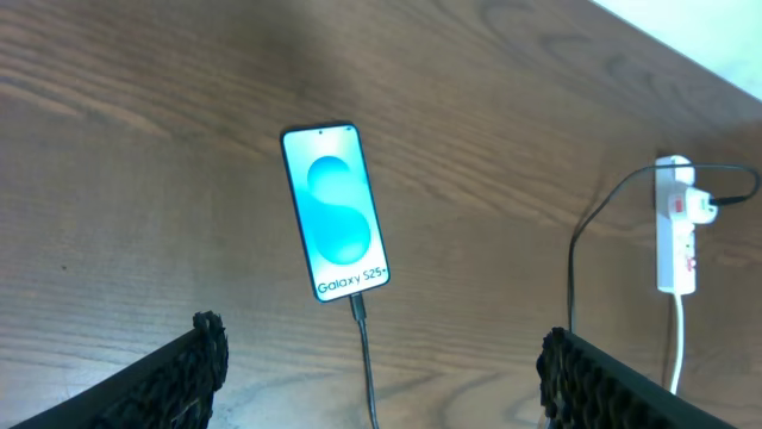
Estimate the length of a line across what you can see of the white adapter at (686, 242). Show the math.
Physical size ~ 18.8 cm
Edge pixels: (685, 167), (687, 293)
Size in the image = sqrt((687 - 685)**2 + (293 - 167)**2) = 126 px
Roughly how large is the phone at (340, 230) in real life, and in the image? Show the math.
Physical size ~ 15.7 cm
Edge pixels: (317, 126), (354, 292)
Size in the image = sqrt((354 - 317)**2 + (292 - 126)**2) = 170 px
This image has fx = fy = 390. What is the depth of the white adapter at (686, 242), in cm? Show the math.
Depth = focal length * physical size / size in the image = 390 * 18.8 / 126 = 58.2 cm
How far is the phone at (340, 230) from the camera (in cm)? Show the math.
Depth = focal length * physical size / size in the image = 390 * 15.7 / 170 = 36.0 cm
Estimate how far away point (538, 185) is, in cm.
48.4
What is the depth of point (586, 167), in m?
0.527
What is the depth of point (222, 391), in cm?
30.8
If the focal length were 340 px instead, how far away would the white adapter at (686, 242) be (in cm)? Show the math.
Depth = focal length * physical size / size in the image = 340 * 18.8 / 126 = 50.7 cm
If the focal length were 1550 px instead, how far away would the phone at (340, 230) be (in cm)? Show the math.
Depth = focal length * physical size / size in the image = 1550 * 15.7 / 170 = 143.1 cm
